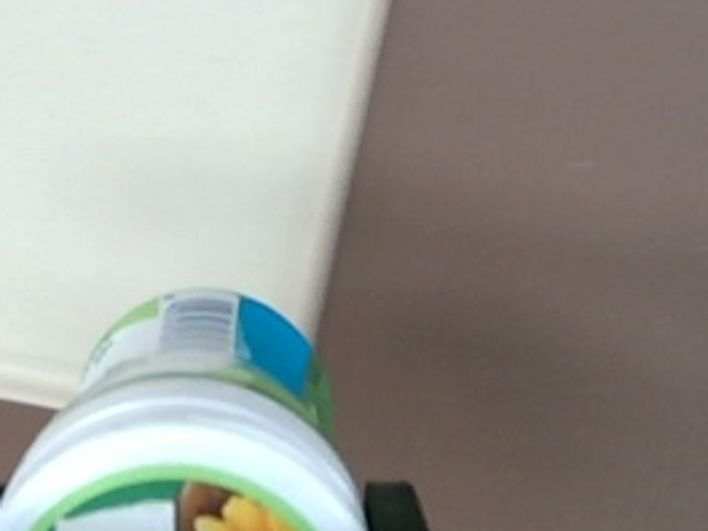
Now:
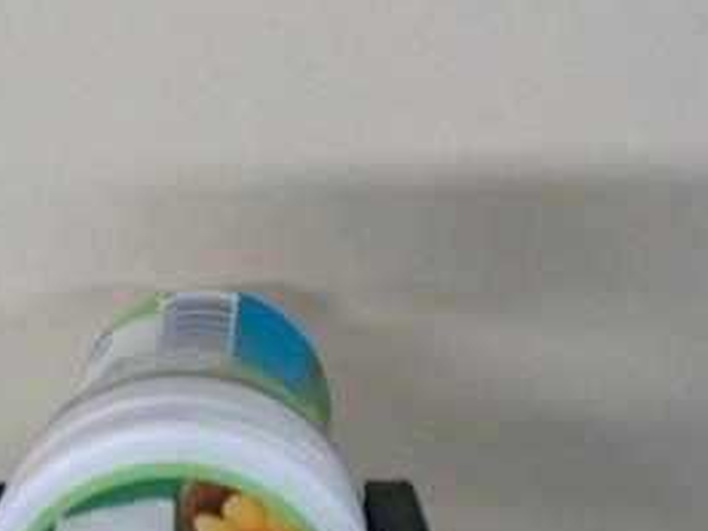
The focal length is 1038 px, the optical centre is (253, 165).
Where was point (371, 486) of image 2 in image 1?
on the gripper
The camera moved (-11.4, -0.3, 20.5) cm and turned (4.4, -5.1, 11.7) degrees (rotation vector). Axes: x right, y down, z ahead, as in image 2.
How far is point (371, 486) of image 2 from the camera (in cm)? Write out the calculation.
Match in image 1: it moves with the camera, so can't triangulate
Estimated depth ~ 13.9 cm
